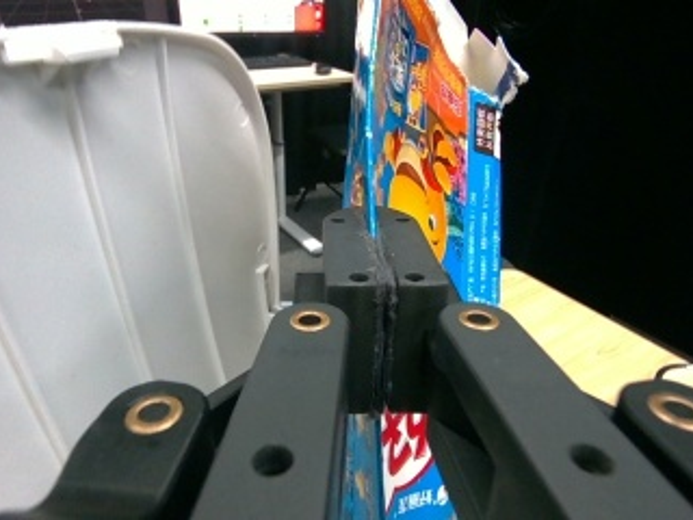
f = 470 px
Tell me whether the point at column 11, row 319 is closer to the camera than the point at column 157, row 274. Yes
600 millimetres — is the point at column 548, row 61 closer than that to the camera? No
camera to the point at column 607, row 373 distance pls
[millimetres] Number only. 550
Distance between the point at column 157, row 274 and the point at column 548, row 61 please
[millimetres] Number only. 1411
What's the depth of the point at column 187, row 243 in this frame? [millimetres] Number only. 153
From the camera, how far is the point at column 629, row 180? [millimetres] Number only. 1175
